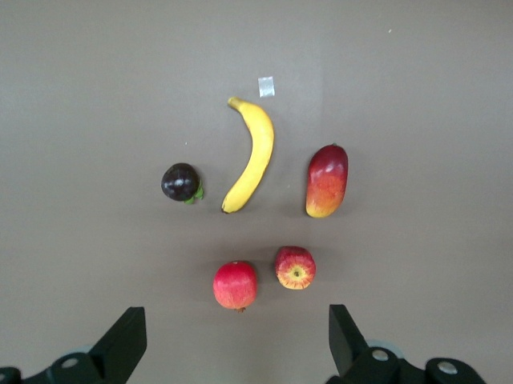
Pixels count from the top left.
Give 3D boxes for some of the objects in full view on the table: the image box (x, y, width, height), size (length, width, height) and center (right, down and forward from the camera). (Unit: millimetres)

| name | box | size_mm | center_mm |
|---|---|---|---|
| red apple | [275, 246, 41, 44] | [65, 61, 65] | [63, 122, 527] |
| red apple | [212, 261, 45, 51] | [72, 72, 66] | [-35, 152, 533] |

